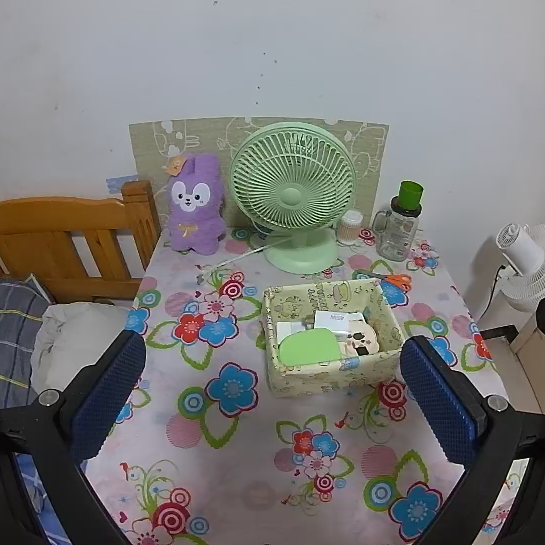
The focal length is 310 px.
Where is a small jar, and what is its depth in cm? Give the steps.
Location: (348, 226)
Edges: (344, 245), (353, 209)
Span in pixels = √((353 − 344)² + (245 − 209)²) = 37 px
Physical span ≈ 9.0 cm
Depth = focal length × physical span / span in pixels = 310 × 9.0 / 37 = 75.4 cm
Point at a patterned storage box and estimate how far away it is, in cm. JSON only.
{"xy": [285, 302], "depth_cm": 50.6}
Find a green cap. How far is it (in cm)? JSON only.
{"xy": [410, 192], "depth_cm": 58.7}
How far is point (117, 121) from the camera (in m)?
0.597
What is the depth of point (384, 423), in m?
0.390
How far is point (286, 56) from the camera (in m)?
0.537
